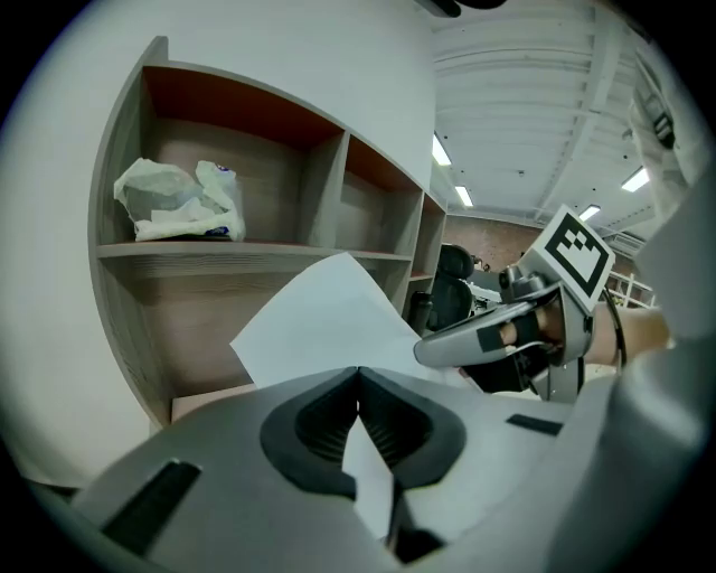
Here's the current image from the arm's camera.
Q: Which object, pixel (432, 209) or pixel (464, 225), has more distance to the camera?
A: pixel (464, 225)
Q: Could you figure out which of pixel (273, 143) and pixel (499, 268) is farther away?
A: pixel (499, 268)
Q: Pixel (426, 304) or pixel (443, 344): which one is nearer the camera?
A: pixel (443, 344)
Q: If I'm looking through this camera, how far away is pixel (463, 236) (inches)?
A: 169.4
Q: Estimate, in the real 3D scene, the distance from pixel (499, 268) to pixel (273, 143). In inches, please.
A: 211.7
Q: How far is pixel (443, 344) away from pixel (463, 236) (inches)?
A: 210.5
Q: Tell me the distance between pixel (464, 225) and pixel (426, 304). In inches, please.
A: 195.7
